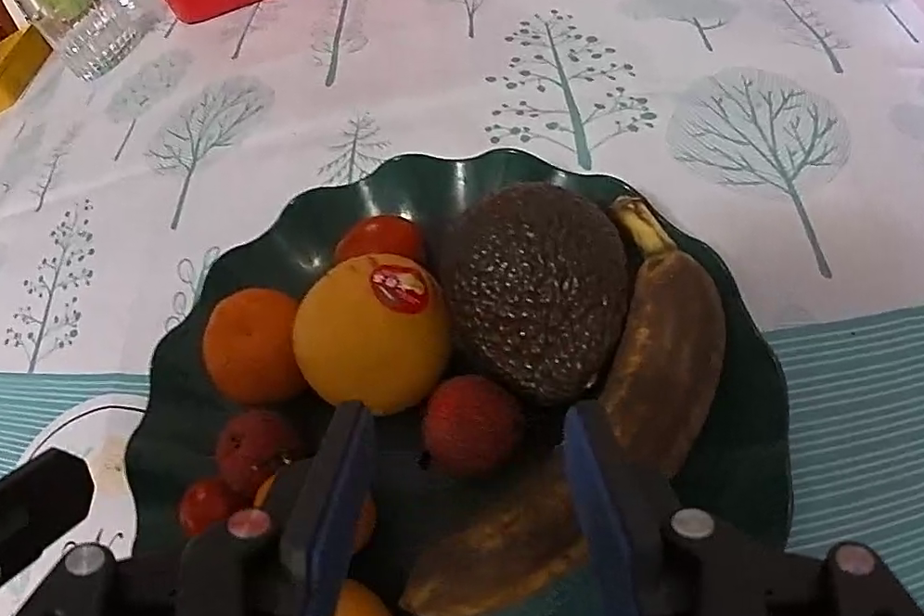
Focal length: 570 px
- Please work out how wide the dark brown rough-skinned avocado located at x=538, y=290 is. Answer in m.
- approximately 0.064m
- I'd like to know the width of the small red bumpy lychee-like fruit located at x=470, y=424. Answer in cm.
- approximately 3.2cm
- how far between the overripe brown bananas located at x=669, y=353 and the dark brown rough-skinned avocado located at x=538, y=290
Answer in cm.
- approximately 4.4cm
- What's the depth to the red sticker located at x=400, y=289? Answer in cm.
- approximately 17.6cm
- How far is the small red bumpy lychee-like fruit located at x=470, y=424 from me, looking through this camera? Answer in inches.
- approximately 6.5in
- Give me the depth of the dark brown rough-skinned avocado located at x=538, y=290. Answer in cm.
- approximately 16.4cm
